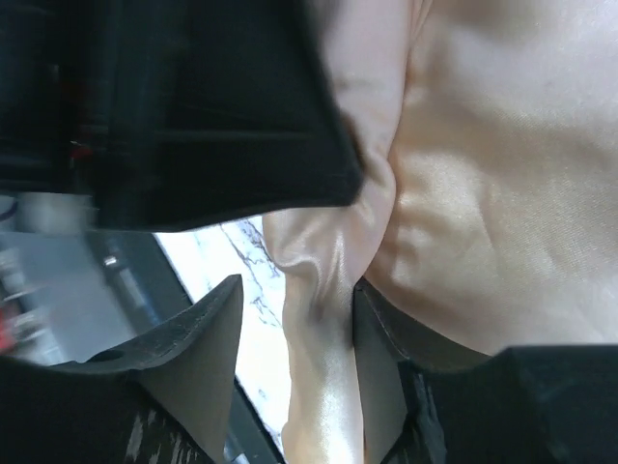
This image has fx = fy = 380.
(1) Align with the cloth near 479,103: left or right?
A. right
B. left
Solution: A.
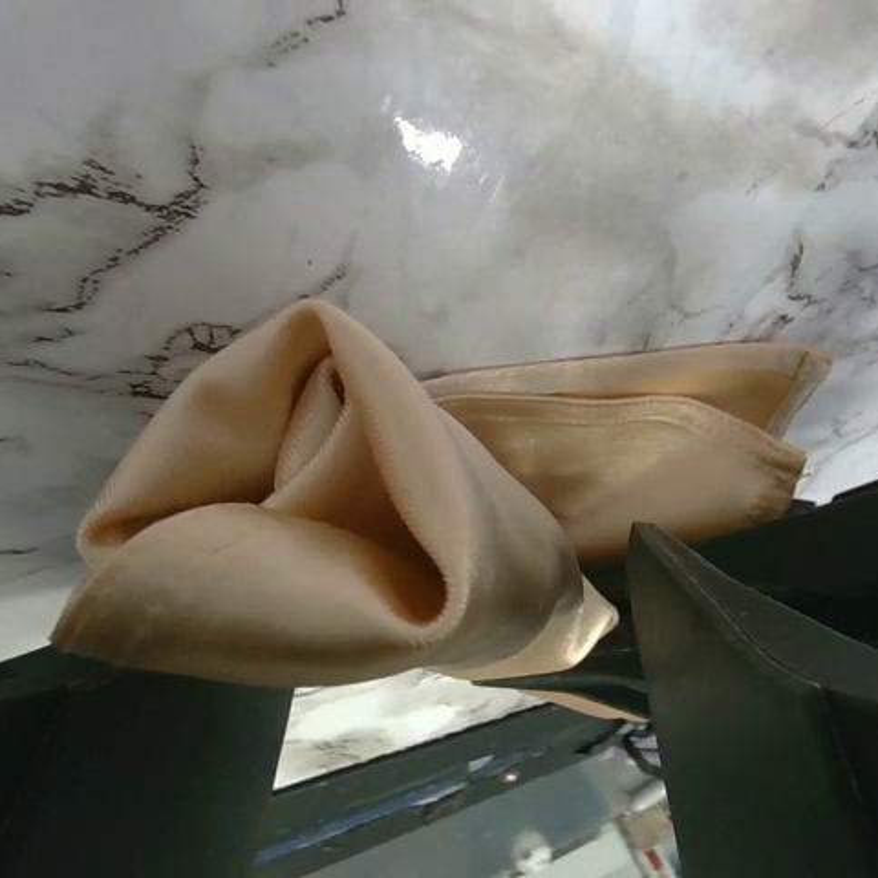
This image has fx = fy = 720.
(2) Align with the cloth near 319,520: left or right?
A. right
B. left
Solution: B.
